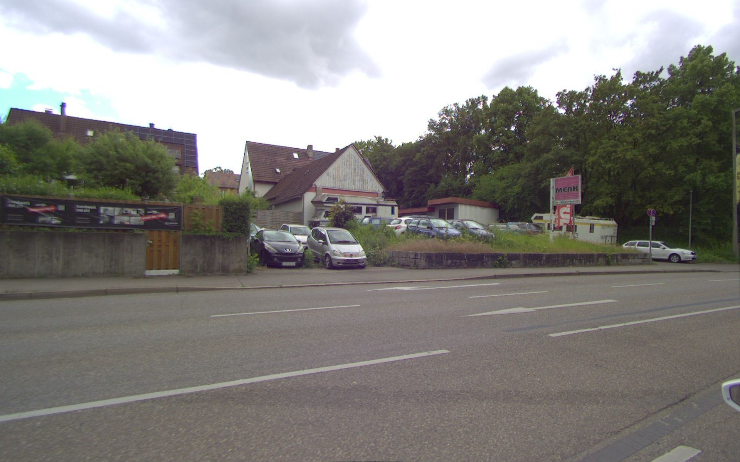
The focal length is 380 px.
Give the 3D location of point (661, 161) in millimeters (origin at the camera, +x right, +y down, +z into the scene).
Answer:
(24205, -5860, 31755)

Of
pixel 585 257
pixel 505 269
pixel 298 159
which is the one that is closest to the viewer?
pixel 505 269

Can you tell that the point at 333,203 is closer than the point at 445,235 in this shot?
No

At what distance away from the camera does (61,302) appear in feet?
23.5

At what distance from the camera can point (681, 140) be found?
96.9 feet

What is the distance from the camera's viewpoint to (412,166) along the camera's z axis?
2295 inches

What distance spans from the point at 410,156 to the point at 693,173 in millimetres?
38016

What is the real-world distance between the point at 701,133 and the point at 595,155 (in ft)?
25.1

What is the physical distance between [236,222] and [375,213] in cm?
1838

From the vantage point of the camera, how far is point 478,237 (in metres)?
18.8

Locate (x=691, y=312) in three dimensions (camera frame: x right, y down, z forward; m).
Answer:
(6.40, 1.52, 7.63)

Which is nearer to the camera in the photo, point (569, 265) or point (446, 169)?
point (569, 265)

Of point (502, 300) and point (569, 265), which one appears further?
point (569, 265)

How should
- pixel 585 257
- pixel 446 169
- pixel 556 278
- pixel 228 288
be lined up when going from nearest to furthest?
pixel 228 288, pixel 556 278, pixel 585 257, pixel 446 169

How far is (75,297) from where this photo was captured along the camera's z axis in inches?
304

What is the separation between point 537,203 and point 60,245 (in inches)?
1468

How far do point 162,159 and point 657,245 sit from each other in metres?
33.1

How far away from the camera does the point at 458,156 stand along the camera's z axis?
58814 mm

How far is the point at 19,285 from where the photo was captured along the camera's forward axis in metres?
8.03

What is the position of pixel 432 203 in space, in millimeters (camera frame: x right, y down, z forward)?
(6752, -3238, 42926)

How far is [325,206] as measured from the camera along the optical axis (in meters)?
28.7

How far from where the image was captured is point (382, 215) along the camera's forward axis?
2572 centimetres

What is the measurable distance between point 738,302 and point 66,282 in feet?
51.5
